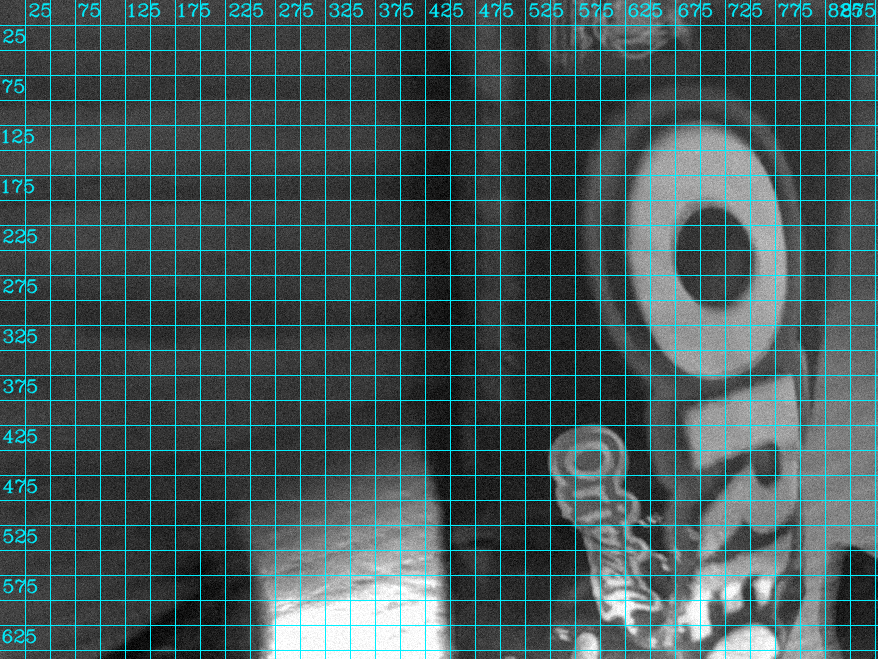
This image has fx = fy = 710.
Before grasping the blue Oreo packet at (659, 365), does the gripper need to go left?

no

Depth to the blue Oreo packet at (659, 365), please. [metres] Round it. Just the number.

0.09

